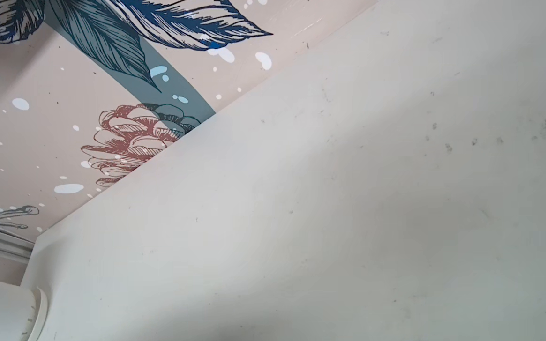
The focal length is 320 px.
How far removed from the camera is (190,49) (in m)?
0.44

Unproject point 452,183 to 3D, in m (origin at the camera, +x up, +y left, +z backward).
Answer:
(-0.010, -0.139, -0.258)

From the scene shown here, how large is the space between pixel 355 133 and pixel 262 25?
7.94 inches

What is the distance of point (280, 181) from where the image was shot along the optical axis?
0.36 meters

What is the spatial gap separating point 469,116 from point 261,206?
21.0 cm

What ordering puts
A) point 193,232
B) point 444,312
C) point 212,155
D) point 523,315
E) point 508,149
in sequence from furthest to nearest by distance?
point 212,155 → point 193,232 → point 508,149 → point 444,312 → point 523,315

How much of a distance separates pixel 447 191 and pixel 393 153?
0.06m

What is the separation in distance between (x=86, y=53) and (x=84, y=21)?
0.142 feet

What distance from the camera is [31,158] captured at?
54.9 centimetres

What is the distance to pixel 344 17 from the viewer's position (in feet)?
1.39

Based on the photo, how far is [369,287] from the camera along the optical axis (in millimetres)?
256

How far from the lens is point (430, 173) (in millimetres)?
271

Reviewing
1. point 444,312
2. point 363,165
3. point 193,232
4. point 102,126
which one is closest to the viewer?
point 444,312

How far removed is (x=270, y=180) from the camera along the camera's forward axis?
1.212 feet

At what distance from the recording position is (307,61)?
0.43 meters

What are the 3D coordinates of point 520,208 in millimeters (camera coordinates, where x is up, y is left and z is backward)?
(-25, -167, -227)

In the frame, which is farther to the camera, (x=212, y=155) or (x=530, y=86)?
(x=212, y=155)

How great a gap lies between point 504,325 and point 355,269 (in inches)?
3.89

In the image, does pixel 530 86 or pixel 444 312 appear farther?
pixel 530 86

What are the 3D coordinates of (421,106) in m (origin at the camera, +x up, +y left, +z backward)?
(0.055, -0.136, -0.305)

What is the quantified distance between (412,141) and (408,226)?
76 millimetres

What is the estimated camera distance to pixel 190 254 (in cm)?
38.8

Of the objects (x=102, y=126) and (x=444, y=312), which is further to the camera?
(x=102, y=126)
